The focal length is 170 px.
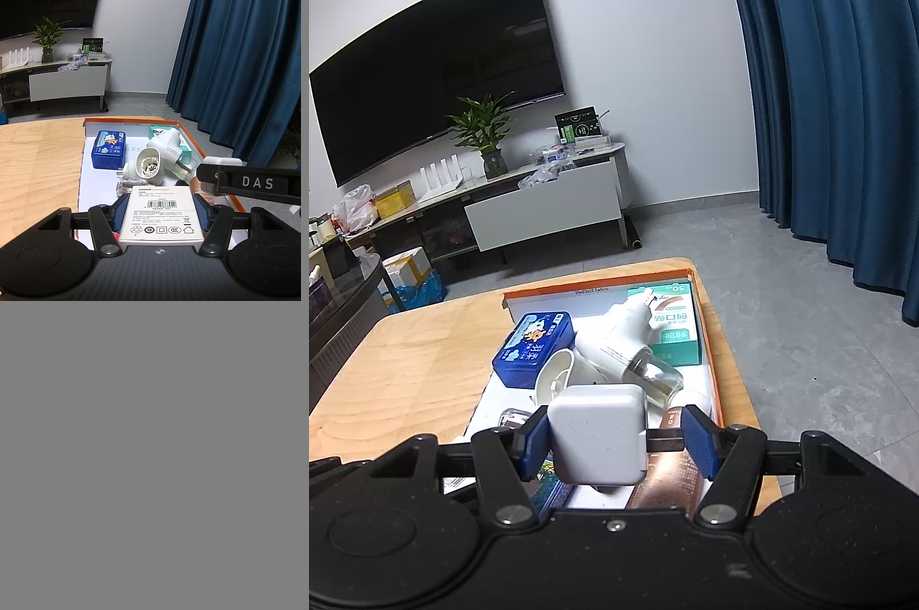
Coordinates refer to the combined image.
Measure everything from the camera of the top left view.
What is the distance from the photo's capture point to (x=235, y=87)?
1.03 meters

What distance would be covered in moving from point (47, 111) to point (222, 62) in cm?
151.1

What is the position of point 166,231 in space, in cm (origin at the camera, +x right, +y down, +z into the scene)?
(0.9, 4.5, 8.8)

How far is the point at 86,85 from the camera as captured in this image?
1.17 metres

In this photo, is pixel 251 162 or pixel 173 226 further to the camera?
pixel 251 162

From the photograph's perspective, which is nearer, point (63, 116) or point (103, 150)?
point (103, 150)

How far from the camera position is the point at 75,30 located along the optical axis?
1.21 meters

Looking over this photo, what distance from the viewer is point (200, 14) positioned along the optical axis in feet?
3.81

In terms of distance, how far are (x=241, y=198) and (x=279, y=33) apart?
1024mm

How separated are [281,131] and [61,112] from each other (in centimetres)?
161.3

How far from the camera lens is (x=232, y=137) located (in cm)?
122.6

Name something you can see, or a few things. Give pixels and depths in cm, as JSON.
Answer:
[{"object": "white box", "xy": [161, 214], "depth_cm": 10.3}, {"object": "tray", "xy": [186, 133], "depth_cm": 38.7}]

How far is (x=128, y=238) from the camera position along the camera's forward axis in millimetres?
85

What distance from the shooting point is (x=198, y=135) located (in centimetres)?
138.3

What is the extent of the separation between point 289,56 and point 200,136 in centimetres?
93.4

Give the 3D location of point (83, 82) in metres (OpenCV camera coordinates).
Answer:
(-0.506, -0.508, 1.145)

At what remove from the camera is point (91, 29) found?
1.22 metres

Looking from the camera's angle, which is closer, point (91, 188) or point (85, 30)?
point (91, 188)
